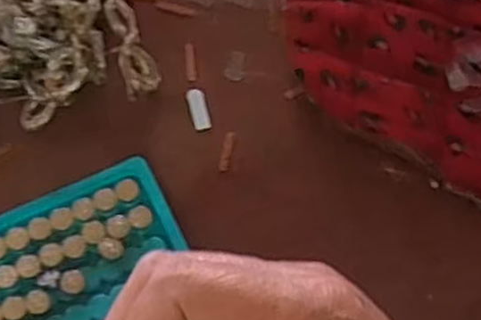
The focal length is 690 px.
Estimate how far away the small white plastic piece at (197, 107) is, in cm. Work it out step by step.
Edges: (193, 88), (204, 131)
Real size: about 2.4 cm
Size in pixels = sqrt((204 - 193)^2 + (131 - 88)^2) = 44 px
Distance = focal length * real size / size in pixels = 690 * 2.4 / 44 = 37.6 cm
